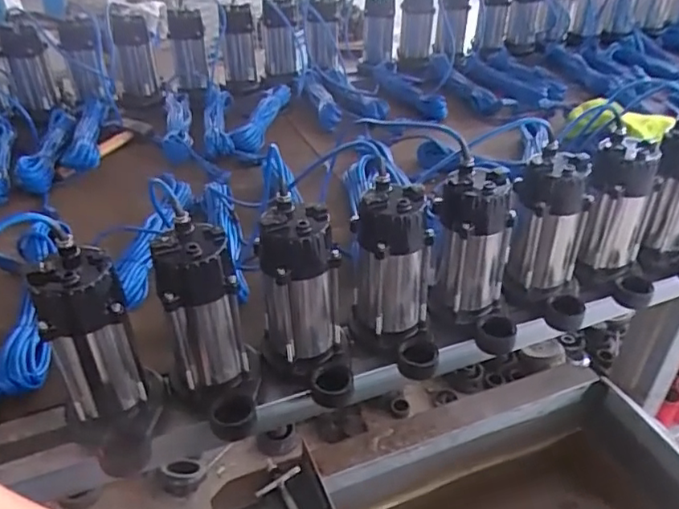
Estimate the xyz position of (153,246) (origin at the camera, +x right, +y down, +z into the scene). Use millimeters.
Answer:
(-206, -9, 642)

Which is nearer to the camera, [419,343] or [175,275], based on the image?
[175,275]

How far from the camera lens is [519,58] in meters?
1.818

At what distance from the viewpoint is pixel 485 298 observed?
33.66 inches

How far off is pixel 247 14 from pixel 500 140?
691mm

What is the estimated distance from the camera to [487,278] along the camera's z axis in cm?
83.2

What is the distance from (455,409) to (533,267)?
0.838 feet

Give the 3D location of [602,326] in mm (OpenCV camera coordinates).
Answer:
(816, 223, 1796)

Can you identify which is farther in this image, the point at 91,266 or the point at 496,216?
the point at 496,216

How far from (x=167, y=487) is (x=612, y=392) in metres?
1.101

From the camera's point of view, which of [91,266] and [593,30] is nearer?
[91,266]

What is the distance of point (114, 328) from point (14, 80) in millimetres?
1004

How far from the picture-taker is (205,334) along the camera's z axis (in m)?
0.696

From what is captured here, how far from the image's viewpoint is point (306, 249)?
67.4cm

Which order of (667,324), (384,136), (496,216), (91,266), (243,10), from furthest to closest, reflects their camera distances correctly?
(243,10)
(384,136)
(667,324)
(496,216)
(91,266)

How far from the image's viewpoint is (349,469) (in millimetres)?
693

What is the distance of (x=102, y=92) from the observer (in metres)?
1.397

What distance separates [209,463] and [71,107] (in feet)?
3.082

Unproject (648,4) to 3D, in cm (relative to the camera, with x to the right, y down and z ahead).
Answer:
(98.7, -79.9, 184.6)

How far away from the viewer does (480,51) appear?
1.766m

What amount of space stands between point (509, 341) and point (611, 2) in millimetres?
1490

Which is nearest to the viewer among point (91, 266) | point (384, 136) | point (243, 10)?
point (91, 266)

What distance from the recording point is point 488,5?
169.8 cm
